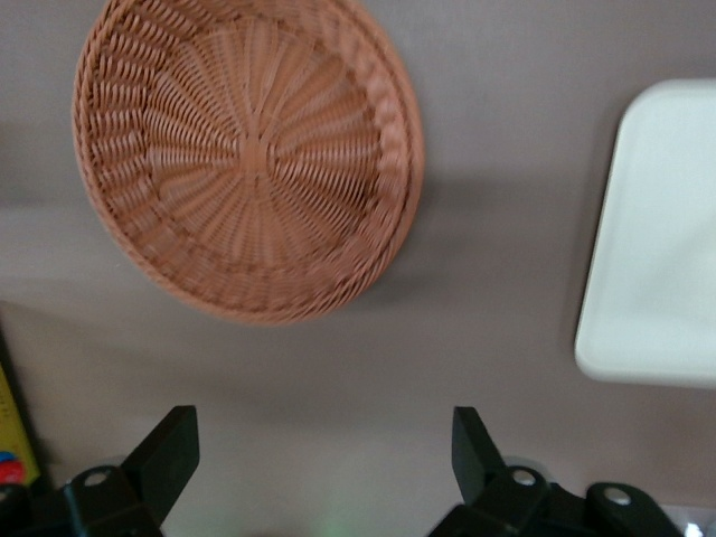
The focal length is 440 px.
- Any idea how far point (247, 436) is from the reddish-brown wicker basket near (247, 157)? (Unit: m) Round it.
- roughly 0.34 m
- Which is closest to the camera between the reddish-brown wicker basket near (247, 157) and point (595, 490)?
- point (595, 490)
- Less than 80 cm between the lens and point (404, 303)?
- yes
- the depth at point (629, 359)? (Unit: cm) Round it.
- roughly 43 cm
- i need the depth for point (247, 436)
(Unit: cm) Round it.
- roughly 53 cm
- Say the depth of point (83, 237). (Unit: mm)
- roughly 457 mm
